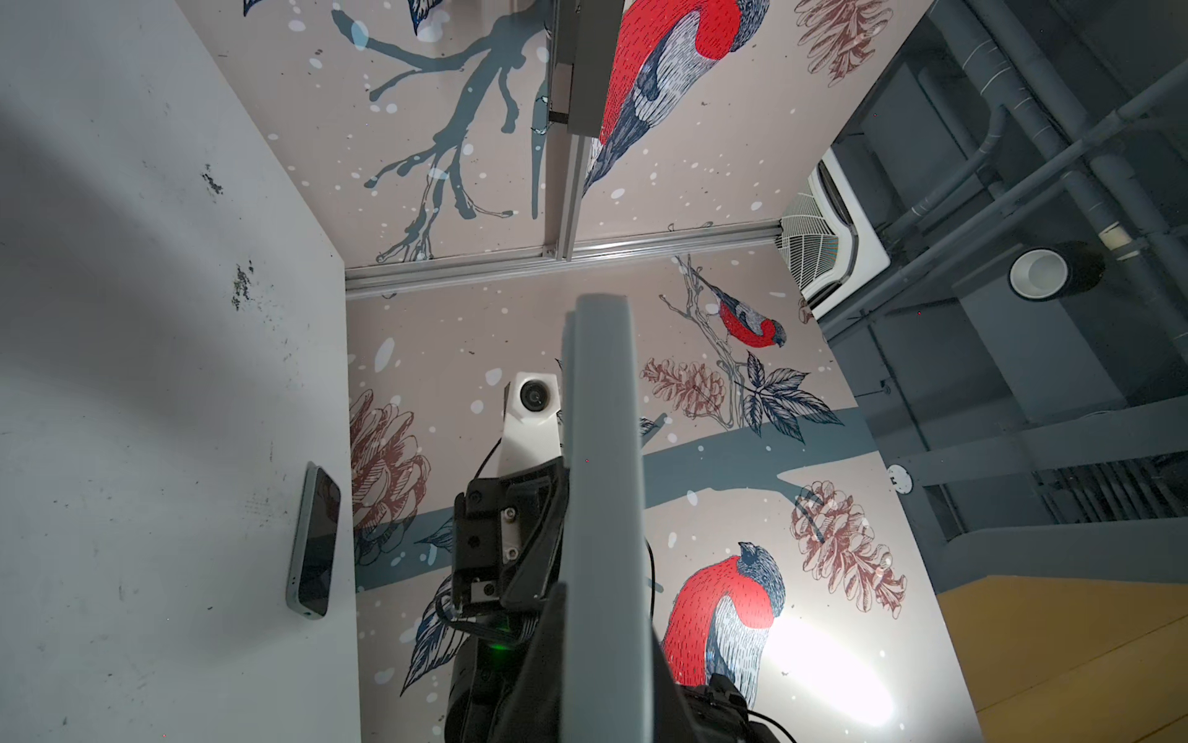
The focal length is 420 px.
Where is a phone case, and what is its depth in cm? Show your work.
Pixel: (600, 483)
Endpoints: (565, 518), (643, 518)
Size in pixels = 643 − 565 = 78 px
Actual size ≈ 1.2 cm
Distance from the camera = focal length × actual size ÷ size in pixels = 420 × 1.2 ÷ 78 = 6.5 cm
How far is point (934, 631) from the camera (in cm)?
72.6
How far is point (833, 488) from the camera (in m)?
0.778
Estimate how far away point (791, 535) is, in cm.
74.1
